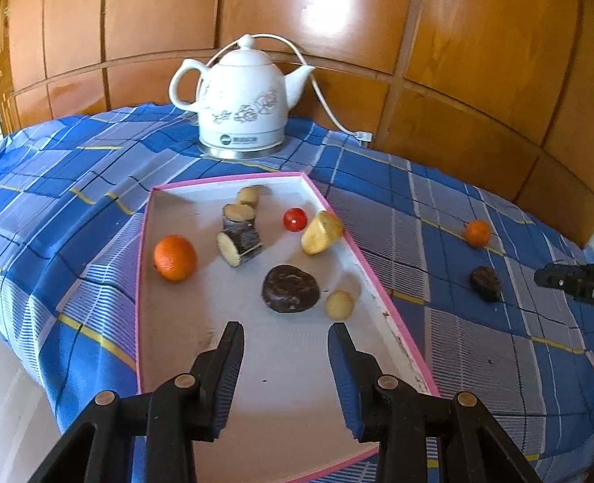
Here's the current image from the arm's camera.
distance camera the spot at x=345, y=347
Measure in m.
0.094 metres
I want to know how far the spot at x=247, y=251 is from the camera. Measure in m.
0.232 metres
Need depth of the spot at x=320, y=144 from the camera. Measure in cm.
50.5 centimetres
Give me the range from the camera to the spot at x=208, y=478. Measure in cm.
11.5 centimetres
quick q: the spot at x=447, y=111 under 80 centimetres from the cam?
yes
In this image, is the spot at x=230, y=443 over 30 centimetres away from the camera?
no
